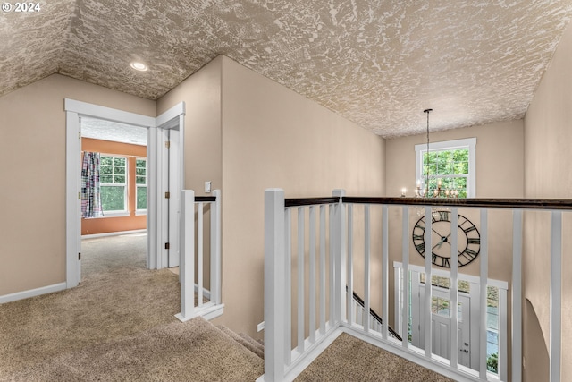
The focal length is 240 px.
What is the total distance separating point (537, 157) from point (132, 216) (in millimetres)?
8151

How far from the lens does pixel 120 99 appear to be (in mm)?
3043

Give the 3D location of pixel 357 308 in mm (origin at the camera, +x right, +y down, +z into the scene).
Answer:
(1069, 1739, 3629)

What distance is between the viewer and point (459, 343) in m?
4.89

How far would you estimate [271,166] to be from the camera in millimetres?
2768

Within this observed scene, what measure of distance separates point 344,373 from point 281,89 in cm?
277

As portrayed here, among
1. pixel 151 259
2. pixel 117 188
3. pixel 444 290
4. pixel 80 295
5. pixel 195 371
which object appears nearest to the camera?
pixel 195 371

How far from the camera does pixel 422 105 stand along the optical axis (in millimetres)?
3586

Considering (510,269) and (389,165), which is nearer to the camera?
(510,269)

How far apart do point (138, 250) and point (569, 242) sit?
5523mm

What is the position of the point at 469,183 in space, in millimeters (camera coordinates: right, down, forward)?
(3600, -140, 4789)

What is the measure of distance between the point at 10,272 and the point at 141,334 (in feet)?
5.56

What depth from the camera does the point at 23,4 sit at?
1420mm

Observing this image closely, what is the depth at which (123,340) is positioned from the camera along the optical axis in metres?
1.68

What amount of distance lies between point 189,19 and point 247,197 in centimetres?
153

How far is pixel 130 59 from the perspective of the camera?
2354 mm

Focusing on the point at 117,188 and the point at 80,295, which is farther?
the point at 117,188

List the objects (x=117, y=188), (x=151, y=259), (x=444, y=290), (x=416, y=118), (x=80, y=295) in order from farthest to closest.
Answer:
1. (x=117, y=188)
2. (x=444, y=290)
3. (x=416, y=118)
4. (x=151, y=259)
5. (x=80, y=295)

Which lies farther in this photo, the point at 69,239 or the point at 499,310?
the point at 499,310

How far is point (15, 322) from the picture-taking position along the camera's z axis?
1.93 meters

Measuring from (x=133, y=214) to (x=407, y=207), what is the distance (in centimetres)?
705

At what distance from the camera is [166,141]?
11.0 ft

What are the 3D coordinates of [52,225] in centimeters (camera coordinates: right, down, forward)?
(-245, 37, 256)
